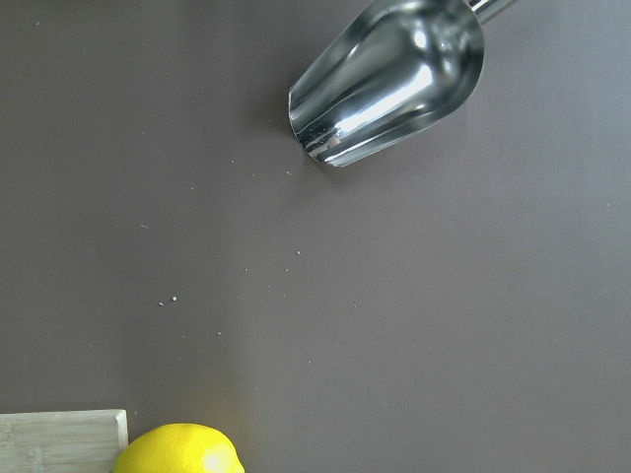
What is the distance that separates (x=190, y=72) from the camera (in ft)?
1.167

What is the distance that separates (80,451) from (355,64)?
0.357 meters

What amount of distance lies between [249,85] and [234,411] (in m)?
0.258

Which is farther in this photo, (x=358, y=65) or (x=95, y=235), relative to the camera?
(x=95, y=235)

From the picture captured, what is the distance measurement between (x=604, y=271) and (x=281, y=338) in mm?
268

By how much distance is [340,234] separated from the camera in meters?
0.362

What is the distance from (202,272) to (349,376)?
5.63 inches

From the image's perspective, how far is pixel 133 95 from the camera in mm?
354

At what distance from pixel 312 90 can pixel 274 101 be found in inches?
1.46

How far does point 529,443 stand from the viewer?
370 millimetres

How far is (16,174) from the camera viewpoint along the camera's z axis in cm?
35.2

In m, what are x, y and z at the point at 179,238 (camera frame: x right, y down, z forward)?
(-0.107, 0.003, 0.357)

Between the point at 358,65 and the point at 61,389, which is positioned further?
the point at 61,389

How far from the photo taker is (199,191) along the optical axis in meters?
0.357

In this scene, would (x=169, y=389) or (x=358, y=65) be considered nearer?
(x=358, y=65)

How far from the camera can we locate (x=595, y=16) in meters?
0.367

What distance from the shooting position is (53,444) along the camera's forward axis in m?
0.346

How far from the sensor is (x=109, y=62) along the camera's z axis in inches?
13.91

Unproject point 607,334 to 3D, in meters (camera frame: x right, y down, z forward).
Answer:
(0.238, 0.081, 0.371)

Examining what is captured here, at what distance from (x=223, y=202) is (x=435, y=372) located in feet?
0.712

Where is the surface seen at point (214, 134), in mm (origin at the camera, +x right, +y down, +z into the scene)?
(-80, -79, 357)
